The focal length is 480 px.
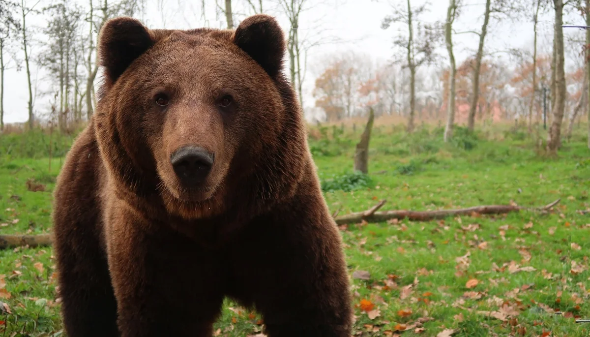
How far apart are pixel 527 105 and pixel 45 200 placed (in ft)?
151

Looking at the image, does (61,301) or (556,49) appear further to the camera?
(556,49)

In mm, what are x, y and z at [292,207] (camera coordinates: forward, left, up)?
(2691, 15, -219)

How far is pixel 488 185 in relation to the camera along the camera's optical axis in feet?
42.6

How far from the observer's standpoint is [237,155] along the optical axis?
250 cm

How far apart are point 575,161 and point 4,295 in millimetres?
16299

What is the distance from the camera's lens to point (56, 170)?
41.6ft

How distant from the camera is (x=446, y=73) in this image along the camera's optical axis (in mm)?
42281

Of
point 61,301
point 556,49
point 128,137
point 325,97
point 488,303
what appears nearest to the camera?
point 128,137

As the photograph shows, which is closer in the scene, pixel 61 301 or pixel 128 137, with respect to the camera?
pixel 128 137

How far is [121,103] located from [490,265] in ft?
18.9

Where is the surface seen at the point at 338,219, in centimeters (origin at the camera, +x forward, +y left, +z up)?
(905, -83, -96)

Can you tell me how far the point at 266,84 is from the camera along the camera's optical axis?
2.62 meters

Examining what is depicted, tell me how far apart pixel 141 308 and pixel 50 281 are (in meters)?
3.70

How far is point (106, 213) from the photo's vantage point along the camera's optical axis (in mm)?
3391

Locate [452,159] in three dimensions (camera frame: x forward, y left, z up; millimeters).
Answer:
(18375, -6078, 360)

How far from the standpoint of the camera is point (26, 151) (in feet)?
48.1

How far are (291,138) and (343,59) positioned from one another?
48.2 meters

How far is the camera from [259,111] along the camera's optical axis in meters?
2.52

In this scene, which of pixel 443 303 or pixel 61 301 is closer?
pixel 61 301

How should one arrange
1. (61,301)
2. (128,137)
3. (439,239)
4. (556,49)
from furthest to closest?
1. (556,49)
2. (439,239)
3. (61,301)
4. (128,137)

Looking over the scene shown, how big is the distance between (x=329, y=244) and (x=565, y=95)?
1695cm

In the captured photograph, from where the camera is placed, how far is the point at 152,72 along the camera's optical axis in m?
2.52
